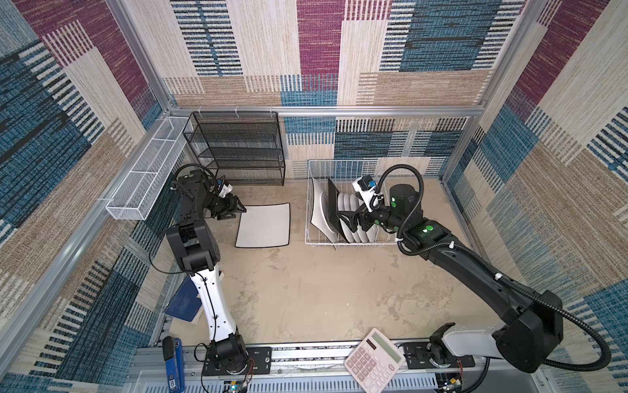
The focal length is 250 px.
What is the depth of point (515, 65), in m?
0.818
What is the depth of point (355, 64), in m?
0.844
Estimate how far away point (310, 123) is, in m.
1.030
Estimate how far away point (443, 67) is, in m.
0.861
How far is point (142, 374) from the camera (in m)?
0.731
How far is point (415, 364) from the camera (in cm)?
73.6
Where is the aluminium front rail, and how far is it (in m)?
(310, 368), 0.739 m
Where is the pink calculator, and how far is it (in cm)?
(375, 362), 72.4 cm
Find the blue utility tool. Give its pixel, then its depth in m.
(172, 347), 0.744 m
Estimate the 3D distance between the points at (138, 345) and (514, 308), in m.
1.002
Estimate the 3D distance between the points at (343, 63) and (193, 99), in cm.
56.6
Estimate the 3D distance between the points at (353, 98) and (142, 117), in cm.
73.6
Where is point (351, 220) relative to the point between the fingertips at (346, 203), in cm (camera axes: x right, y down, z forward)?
0.2, 4.6, -9.3
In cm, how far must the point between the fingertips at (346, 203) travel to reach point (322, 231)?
15.3
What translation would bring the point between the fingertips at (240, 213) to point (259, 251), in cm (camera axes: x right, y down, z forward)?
7.3, 15.0, 0.3
